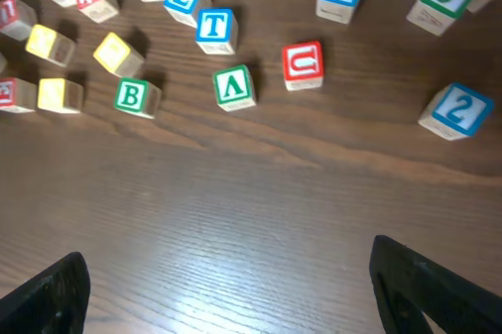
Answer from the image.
[request] Is the red-faced block at <303, 60> located on the left relative to the gripper in this image?
(1) No (2) Yes
[reply] 1
[request] How far does the red-faced block at <303, 60> lie from the point of view of this shot?
(1) 10.1 inches (2) 19.8 inches
[reply] 1
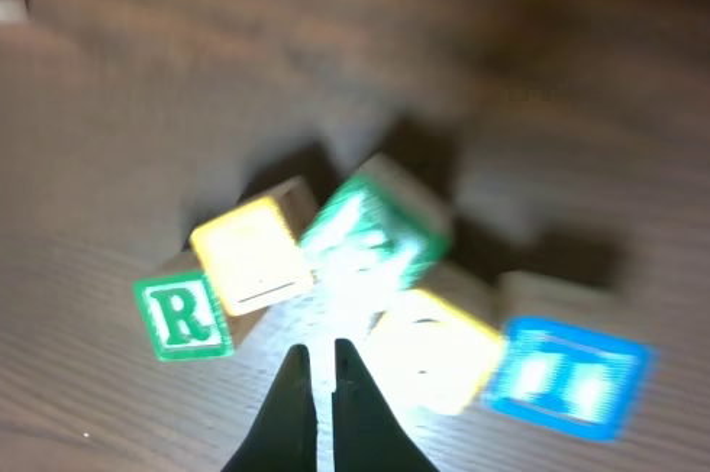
[request] Is the green block at <178, 304> located on the left relative to the gripper in this image?
(1) No (2) Yes
[reply] 2
[request] How far does the green block at <178, 304> lie from the point of view of this shot?
(1) 5.9 inches (2) 12.5 inches
[reply] 1
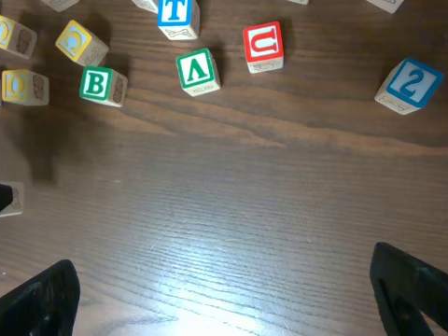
[request] Is the red-faced block at <261, 36> located on the left relative to the gripper in this image?
(1) Yes (2) No
[reply] 2
[request] How far does the red-faced block at <261, 36> lie from the point of view of this shot?
(1) 17.7 inches (2) 9.7 inches (3) 5.3 inches (4) 2.9 inches
[reply] 2
